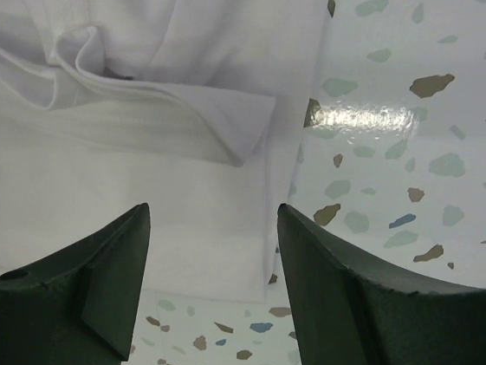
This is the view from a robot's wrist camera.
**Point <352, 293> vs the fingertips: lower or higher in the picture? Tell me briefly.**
In the picture, point <352, 293> appears lower than the fingertips.

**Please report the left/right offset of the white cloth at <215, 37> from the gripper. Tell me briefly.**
Estimate: 0.1 centimetres to the right.

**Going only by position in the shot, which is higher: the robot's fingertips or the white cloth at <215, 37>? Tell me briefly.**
In the shot, the white cloth at <215, 37> appears higher than the robot's fingertips.

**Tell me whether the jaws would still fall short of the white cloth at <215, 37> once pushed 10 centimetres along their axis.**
No.

